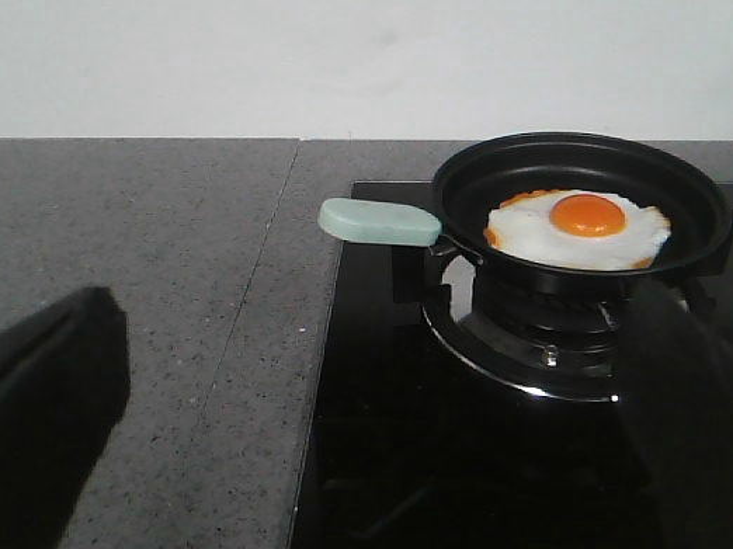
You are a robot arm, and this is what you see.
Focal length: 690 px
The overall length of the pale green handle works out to 62 millimetres.
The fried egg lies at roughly 392 millimetres from the camera.
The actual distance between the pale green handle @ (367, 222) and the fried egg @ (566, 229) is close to 130 millimetres.
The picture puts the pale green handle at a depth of 324 millimetres.
